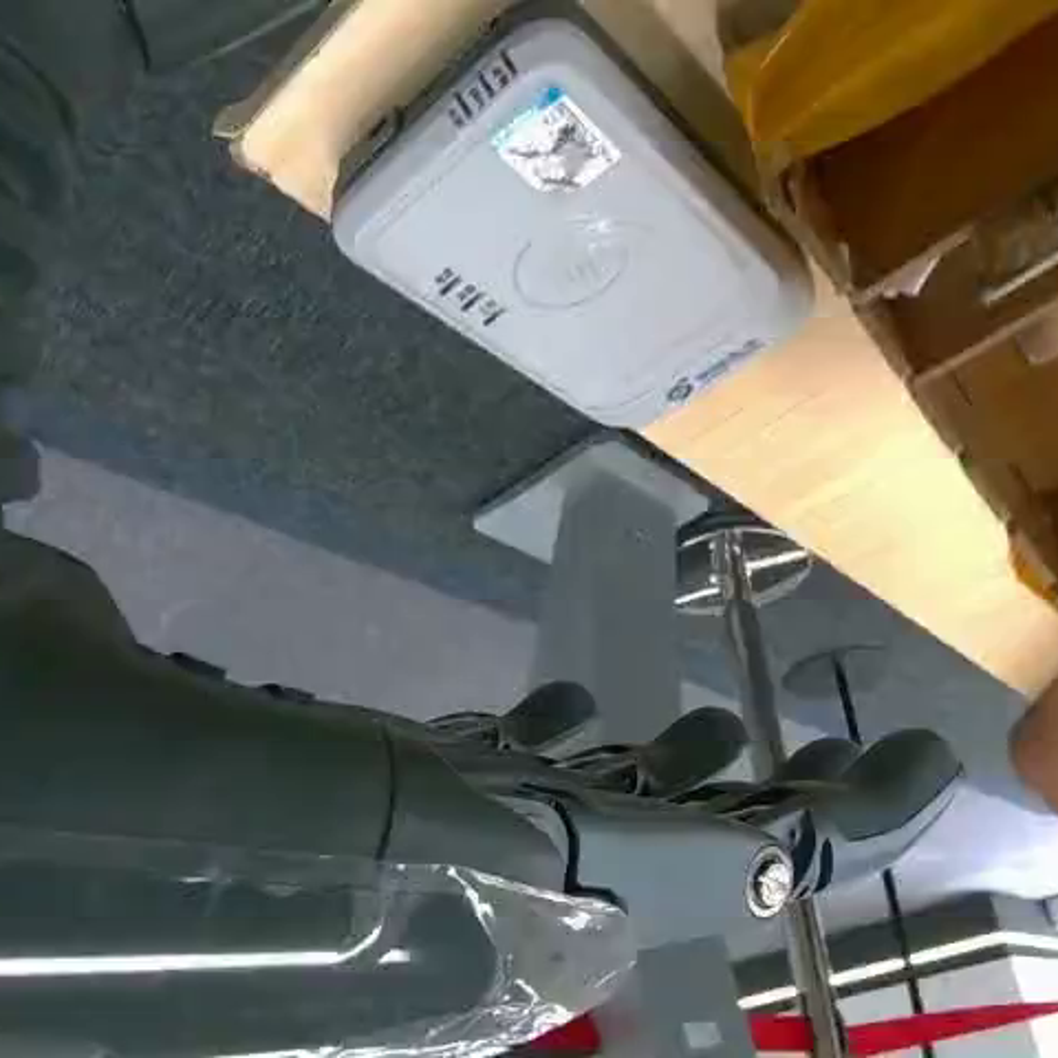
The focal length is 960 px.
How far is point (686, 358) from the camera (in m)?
0.299
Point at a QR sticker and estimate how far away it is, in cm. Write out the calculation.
Pixel: (558, 153)
Edge pixels: (522, 112), (589, 185)
Span in the image = sqrt((589 - 522)^2 + (185 - 112)^2) = 99 px
Real span ≈ 2.4 cm
Distance from the camera = focal length * real span / span in the image = 960 * 2.4 / 99 = 23.3 cm
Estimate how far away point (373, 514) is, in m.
1.624
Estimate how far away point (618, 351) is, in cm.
29.0
